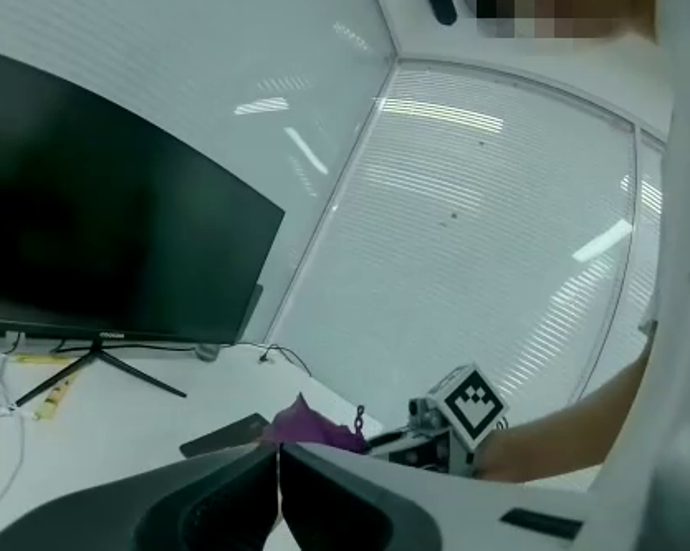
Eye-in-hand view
Determine whether the black monitor at (83, 220) is positioned farther from the camera than the surface at (404, 253).
=> no
